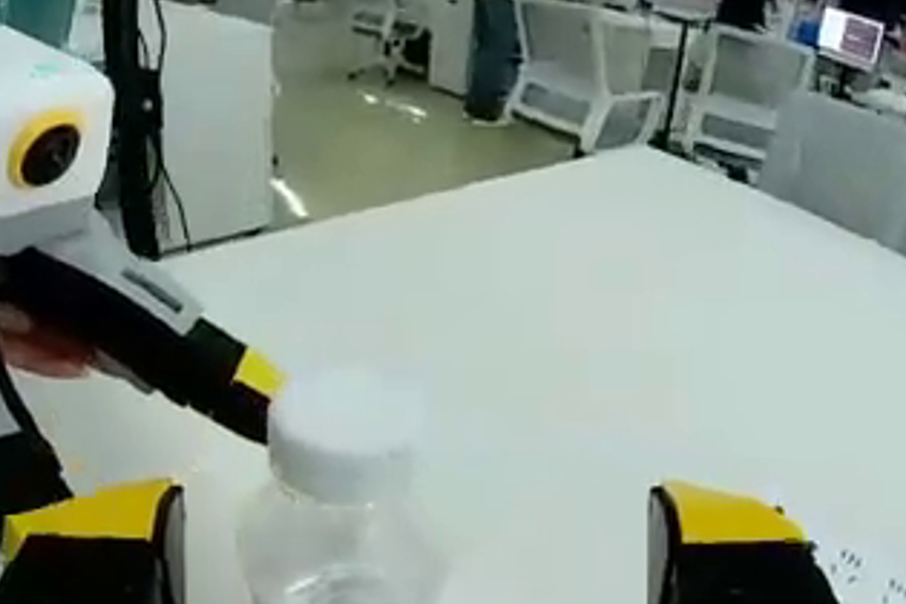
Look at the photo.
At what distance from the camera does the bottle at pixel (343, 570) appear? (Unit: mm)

126 mm

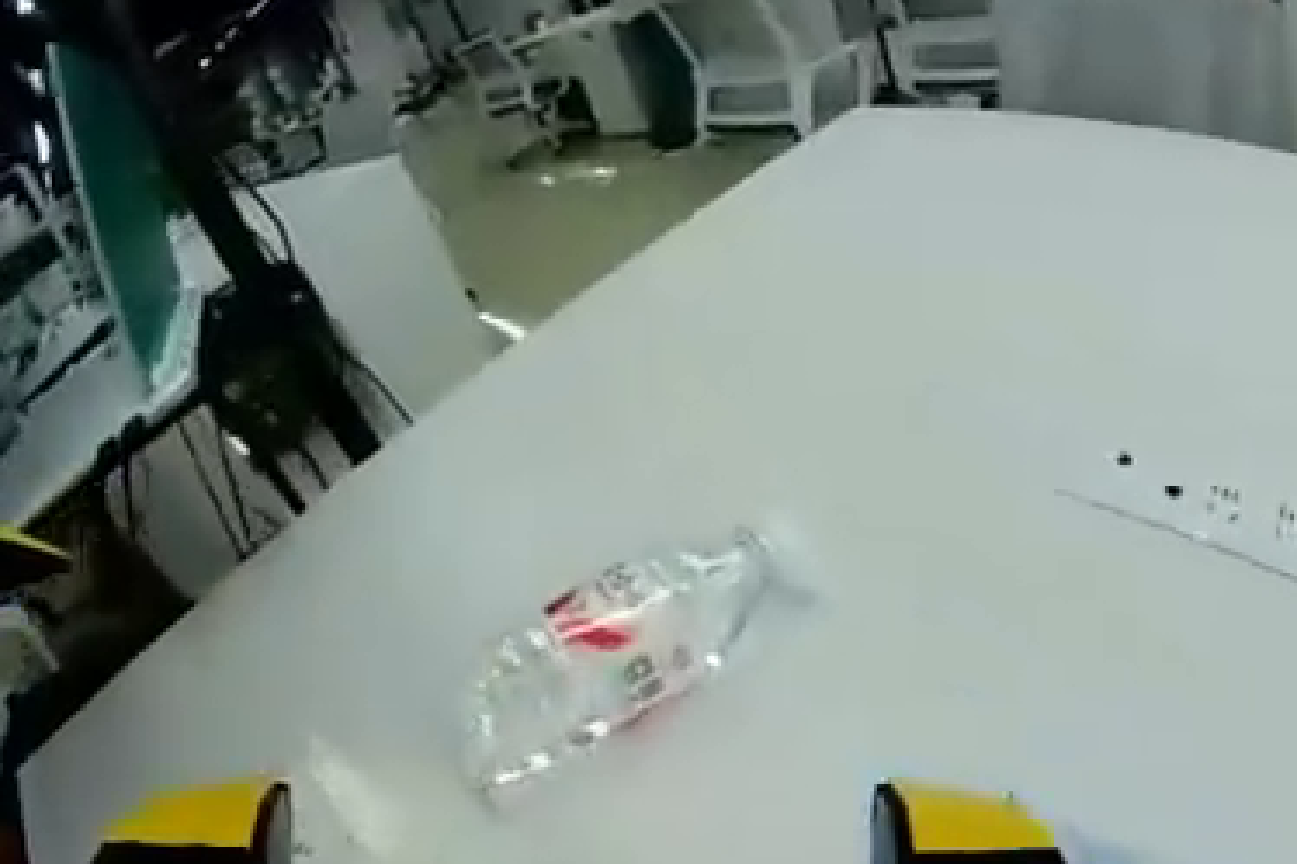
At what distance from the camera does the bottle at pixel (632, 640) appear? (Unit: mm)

276 mm

